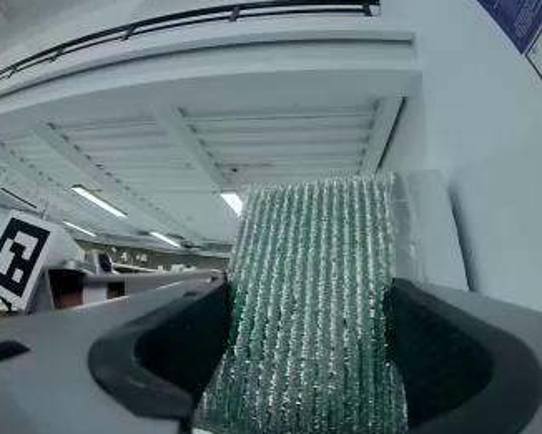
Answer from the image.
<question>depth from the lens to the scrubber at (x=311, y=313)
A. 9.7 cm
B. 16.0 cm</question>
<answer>A. 9.7 cm</answer>
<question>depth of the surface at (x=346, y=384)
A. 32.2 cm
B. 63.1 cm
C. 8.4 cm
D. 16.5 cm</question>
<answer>C. 8.4 cm</answer>
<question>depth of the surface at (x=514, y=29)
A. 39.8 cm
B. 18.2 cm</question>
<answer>A. 39.8 cm</answer>
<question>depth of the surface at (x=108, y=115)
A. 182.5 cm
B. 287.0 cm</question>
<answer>A. 182.5 cm</answer>
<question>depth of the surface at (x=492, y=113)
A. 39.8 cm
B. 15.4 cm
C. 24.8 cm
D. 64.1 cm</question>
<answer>D. 64.1 cm</answer>
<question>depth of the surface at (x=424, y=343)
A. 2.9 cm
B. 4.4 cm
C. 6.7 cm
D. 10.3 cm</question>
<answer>C. 6.7 cm</answer>
